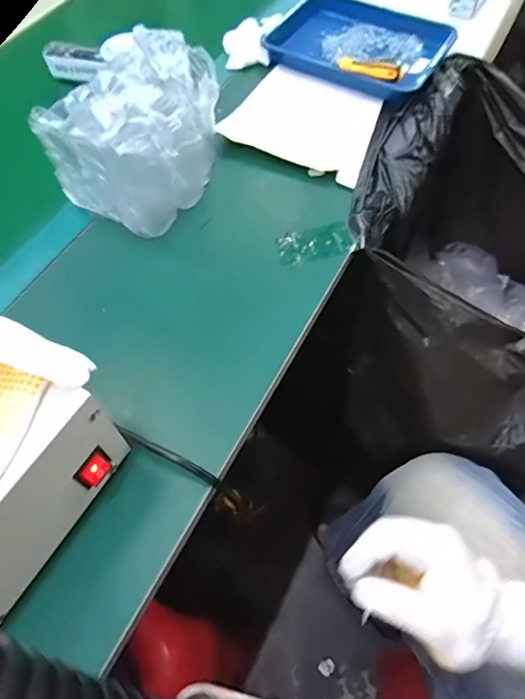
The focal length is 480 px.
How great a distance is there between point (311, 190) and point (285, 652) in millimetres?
872

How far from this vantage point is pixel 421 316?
0.496 metres

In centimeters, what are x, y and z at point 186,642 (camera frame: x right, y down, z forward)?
(-9.2, 35.8, 57.9)

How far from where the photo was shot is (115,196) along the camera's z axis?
45.6 centimetres

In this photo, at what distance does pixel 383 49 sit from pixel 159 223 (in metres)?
0.411

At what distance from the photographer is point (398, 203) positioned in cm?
50.5

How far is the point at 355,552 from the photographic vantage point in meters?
0.376

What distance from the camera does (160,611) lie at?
0.574 meters

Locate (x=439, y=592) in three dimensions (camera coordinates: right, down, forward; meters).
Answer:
(0.134, 0.183, 0.362)

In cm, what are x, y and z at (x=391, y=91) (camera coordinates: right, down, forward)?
(15.3, -30.8, 57.9)

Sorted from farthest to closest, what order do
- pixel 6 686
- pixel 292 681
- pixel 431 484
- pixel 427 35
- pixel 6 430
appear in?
pixel 292 681
pixel 427 35
pixel 431 484
pixel 6 430
pixel 6 686

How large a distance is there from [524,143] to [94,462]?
25.35 inches

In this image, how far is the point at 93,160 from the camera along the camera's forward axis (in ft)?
1.390

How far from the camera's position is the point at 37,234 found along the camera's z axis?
1.638ft

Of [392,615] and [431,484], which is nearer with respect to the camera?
[392,615]

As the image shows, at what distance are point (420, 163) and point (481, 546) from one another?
1.331 ft

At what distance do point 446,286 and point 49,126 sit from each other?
1.980ft

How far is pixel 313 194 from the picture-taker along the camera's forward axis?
1.679 ft

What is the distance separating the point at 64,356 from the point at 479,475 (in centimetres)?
44.9

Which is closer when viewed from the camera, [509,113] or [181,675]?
[181,675]

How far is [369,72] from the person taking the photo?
0.593 meters

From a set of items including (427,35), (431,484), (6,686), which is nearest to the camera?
(6,686)

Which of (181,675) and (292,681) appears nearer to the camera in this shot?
(181,675)
